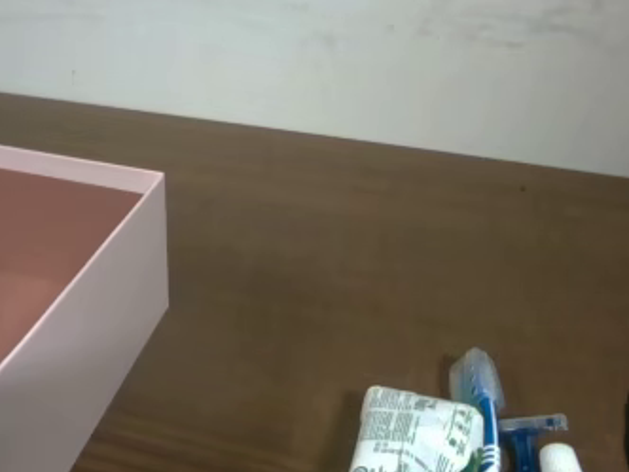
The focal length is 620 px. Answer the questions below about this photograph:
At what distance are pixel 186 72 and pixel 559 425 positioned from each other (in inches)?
18.55

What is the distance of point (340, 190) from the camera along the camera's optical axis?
53.1 cm

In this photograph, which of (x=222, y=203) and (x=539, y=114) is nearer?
(x=222, y=203)

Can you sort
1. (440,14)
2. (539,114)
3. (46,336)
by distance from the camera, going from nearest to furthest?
(46,336)
(440,14)
(539,114)

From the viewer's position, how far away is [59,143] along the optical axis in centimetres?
55.6

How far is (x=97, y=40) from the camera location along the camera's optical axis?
0.606m

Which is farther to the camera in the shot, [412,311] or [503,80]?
[503,80]

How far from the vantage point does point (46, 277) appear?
0.383 metres

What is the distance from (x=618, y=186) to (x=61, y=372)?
0.527m

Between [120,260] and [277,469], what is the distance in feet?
0.406

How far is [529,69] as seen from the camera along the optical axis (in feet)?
1.866

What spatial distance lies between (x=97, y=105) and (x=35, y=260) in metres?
0.312

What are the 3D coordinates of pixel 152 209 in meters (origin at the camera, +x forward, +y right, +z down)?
(0.326, -0.087, -0.014)

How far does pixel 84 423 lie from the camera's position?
0.943ft

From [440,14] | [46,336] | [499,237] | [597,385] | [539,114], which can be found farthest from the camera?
[539,114]

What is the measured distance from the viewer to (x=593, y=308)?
0.427 metres

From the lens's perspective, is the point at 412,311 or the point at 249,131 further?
the point at 249,131

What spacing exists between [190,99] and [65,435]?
42.5cm

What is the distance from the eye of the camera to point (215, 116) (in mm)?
633

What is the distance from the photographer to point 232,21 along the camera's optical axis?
579mm

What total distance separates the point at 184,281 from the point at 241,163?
181mm

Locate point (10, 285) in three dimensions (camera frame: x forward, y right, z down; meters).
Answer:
(0.377, -0.191, 0.031)

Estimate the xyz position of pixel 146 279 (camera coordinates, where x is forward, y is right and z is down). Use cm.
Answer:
(34.1, -9.4, 2.4)
